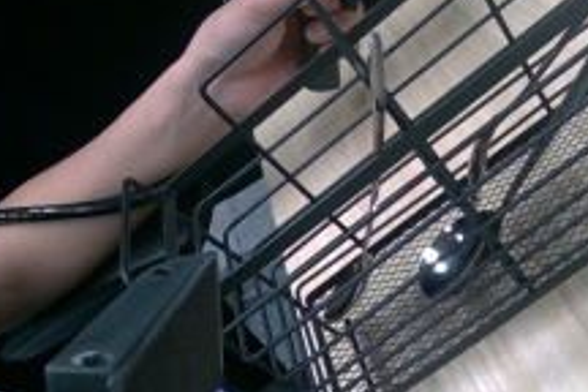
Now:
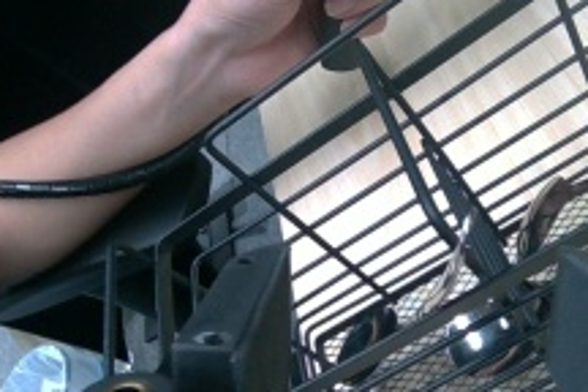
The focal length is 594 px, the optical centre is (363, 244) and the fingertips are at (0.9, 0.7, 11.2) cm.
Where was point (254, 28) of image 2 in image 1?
[246, 52]
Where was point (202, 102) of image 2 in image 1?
[206, 121]
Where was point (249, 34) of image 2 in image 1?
[242, 58]
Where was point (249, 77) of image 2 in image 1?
[245, 98]
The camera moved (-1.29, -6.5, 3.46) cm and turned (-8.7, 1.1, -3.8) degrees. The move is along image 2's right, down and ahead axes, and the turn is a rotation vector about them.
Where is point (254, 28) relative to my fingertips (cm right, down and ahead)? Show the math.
Match in image 1: (246, 52)
Lens distortion: small
Without the rotation = (246, 52) rotated by (8.7, -1.1, 3.8) degrees = (243, -63)
Shift in y = -63 − 28 = -91 px
Pixels from centre = -63 − 244 = -307 px
Depth = (focal length × move down − pixels from centre × move ahead) ÷ shift = (594 × (-6.5) − (-307) × 3.46) ÷ (-91) = (-3861 − (-1062.22)) ÷ (-91) = -2798.78 ÷ (-91) = 30.8 cm
Right of the camera = (x − centre x) × depth ÷ focal length = (254 − 363) × 30.8 ÷ 594 = -5.7 cm
Down from the camera = (y − centre y) × depth ÷ focal length = (28 − 244) × 30.8 ÷ 594 = -11.2 cm
Offset = (right, down, depth) − fingertips = (-5.7, -11.2, 30.8) − (0.9, 0.7, 11.2) = (-6.6, -11.9, 19.6) cm
Between the fingers? no
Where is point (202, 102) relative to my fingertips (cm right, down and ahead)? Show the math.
Match in image 1: (206, 121)
Lens distortion: small
Without the rotation = (206, 121) rotated by (8.7, -1.1, 3.8) degrees = (198, 11)
Shift in y = 11 − 102 = -91 px
Pixels from centre = 11 − 244 = -233 px
Depth = (focal length × move down − pixels from centre × move ahead) ÷ shift = (594 × (-6.5) − (-233) × 3.46) ÷ (-91) = (-3861 − (-806.18)) ÷ (-91) = -3054.82 ÷ (-91) = 33.6 cm
Right of the camera = (x − centre x) × depth ÷ focal length = (202 − 363) × 33.6 ÷ 594 = -9.1 cm
Down from the camera = (y − centre y) × depth ÷ focal length = (102 − 244) × 33.6 ÷ 594 = -8.0 cm
Offset = (right, down, depth) − fingertips = (-9.1, -8.0, 33.6) − (0.9, 0.7, 11.2) = (-10.0, -8.7, 22.4) cm
Between the fingers? no
